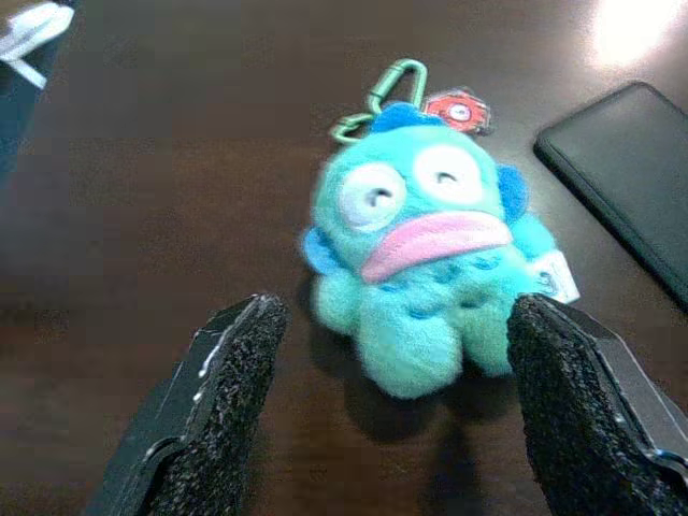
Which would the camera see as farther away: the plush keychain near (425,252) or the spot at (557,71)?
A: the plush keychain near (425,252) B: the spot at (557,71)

B

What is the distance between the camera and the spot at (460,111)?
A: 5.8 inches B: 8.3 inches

B

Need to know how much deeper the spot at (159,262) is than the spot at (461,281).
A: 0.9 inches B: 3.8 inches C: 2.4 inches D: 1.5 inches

C

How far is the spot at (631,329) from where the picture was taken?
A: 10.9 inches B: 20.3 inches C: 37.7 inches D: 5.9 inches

D

